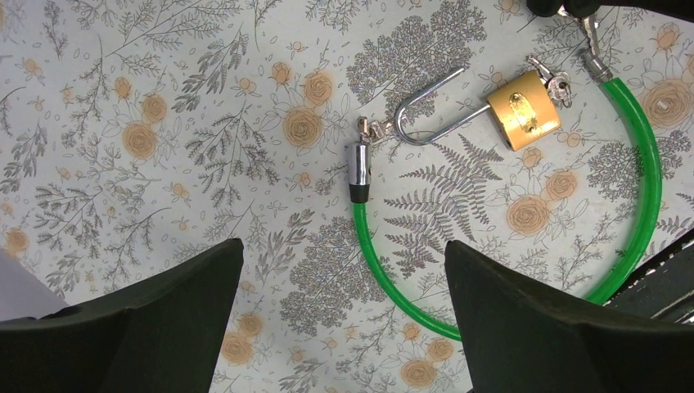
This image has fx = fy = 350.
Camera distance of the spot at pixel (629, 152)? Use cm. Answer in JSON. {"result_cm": 31.7}
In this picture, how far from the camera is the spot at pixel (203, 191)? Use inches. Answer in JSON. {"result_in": 15.0}
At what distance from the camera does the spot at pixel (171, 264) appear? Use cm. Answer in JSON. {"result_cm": 41.0}
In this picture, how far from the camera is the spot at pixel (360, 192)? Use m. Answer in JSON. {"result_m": 0.340}
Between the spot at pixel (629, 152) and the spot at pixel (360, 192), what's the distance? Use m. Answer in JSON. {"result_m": 0.248}
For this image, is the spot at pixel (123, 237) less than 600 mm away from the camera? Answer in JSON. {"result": true}
